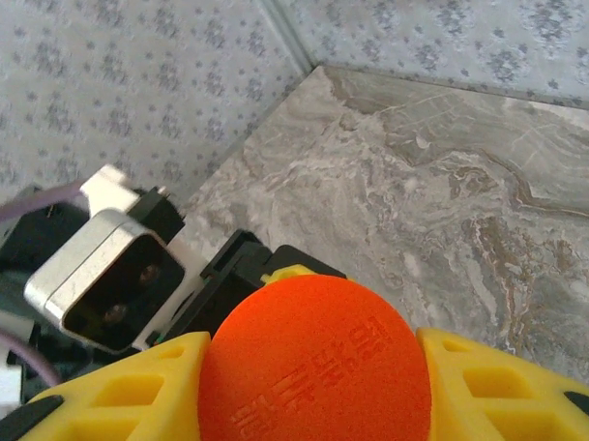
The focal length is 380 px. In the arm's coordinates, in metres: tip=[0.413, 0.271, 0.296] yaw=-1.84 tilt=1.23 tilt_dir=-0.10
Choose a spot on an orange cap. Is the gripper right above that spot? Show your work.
Orange cap: pixel (312, 359)
Spot straight below the gripper: (311, 352)
Gap right in the picture ≈ 0.006 m
Gap up in the picture ≈ -0.007 m
Picture right, in the arm's axes = (cos(yaw), sin(yaw)) = (cos(-1.84), sin(-1.84)) = (-0.266, -0.964)
Picture up, in the arm's axes = (-sin(yaw), cos(yaw)) = (0.964, -0.266)
Move = gap right × picture right + gap up × picture up = 0.006 × (-0.266, -0.964) + (-0.007) × (0.964, -0.266) = (-0.008, -0.004) m
New position = tip + move = (0.413, 0.271) + (-0.008, -0.004) = (0.405, 0.267) m
Length of the move = √((-0.008)² + (-0.004)²) = 0.009 m
Lined up (within 0.02 m)? 0.009 < 0.02, so yes
